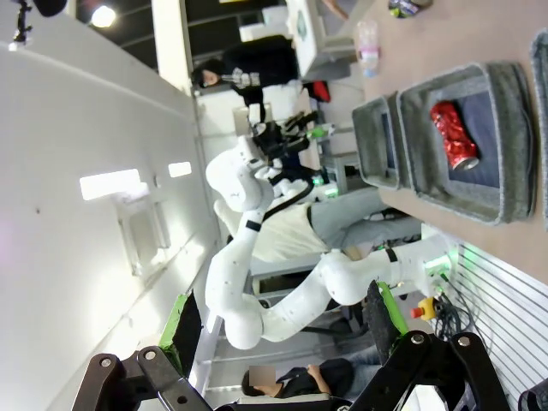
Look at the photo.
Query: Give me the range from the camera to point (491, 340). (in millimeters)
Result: That's 628 mm.
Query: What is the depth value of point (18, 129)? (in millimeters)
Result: 1405 mm or so.
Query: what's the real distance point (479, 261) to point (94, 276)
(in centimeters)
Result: My estimate is 232.7 cm.
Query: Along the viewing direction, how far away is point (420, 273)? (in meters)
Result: I'd say 0.859 m.
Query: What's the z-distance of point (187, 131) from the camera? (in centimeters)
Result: 521.3 cm or so.
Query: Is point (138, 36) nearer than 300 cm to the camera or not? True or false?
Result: False
